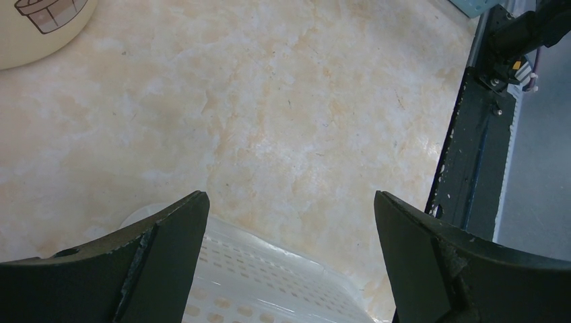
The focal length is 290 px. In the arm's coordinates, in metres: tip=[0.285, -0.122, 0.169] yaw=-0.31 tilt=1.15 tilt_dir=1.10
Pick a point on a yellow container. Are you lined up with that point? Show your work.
Yellow container: at (42, 23)
Spot straight below the gripper: (237, 218)
Gap right in the picture ~ -0.164 m
Gap up in the picture ~ 0.133 m
Picture right, in the arm's axes = (cos(yaw), sin(yaw)) = (cos(-0.31), sin(-0.31)) = (0.952, -0.305)
Picture up, in the arm's axes = (-sin(yaw), cos(yaw)) = (0.305, 0.952)
Move = gap right * picture right + gap up * picture up = -0.164 * (0.952, -0.305) + 0.133 * (0.305, 0.952) = (-0.116, 0.177) m
New position = tip + move = (0.285, -0.122) + (-0.116, 0.177) = (0.169, 0.055) m
Length of the move = sqrt((-0.116)**2 + 0.177**2) = 0.212 m
Lined up (within 0.02 m)? 0.212 >= 0.02, so no
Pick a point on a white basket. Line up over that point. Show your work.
White basket: at (258, 284)
Spot straight below the gripper: (237, 218)
Gap right in the picture ~ 0.001 m
Gap up in the picture ~ -0.050 m
Picture right, in the arm's axes = (cos(yaw), sin(yaw)) = (cos(-0.31), sin(-0.31)) = (0.952, -0.305)
Picture up, in the arm's axes = (-sin(yaw), cos(yaw)) = (0.305, 0.952)
Move = gap right * picture right + gap up * picture up = 0.001 * (0.952, -0.305) + (-0.050) * (0.305, 0.952) = (-0.014, -0.048) m
New position = tip + move = (0.285, -0.122) + (-0.014, -0.048) = (0.271, -0.170) m
Length of the move = sqrt((-0.014)**2 + (-0.048)**2) = 0.050 m
Lined up before the move (within 0.02 m)? 0.050 >= 0.02, so no
